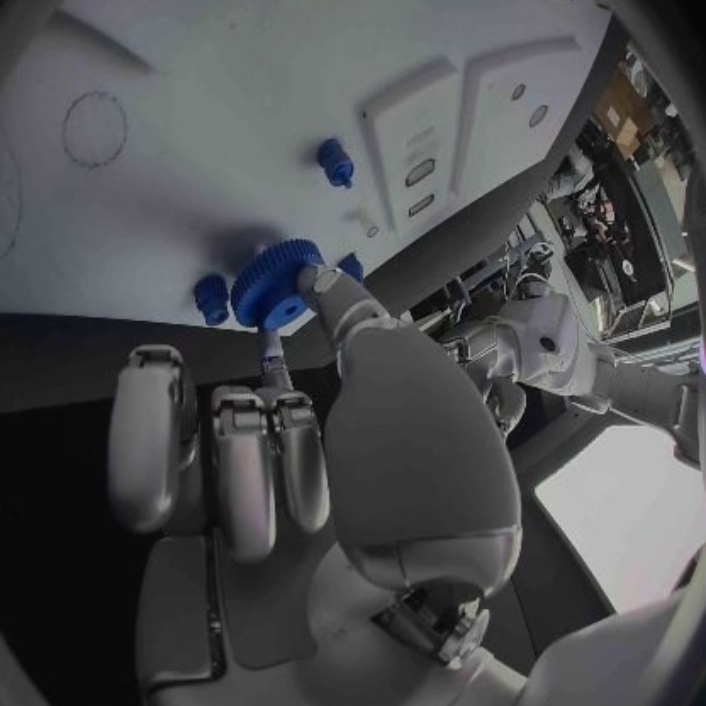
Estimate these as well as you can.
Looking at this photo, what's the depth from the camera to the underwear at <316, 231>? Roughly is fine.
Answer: I can't see the underwear here.
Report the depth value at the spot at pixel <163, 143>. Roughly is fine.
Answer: That's 49 mm.
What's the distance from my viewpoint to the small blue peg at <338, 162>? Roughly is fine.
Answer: 93 mm from the camera.
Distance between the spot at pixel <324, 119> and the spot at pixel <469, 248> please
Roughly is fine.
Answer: I get 406 mm.
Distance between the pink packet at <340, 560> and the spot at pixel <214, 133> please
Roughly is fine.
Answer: I'd need a view that shows the pink packet, and this one doesn't.
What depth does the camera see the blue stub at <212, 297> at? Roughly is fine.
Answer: 120 mm, roughly.
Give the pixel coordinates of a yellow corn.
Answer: The camera can't see the yellow corn from here.
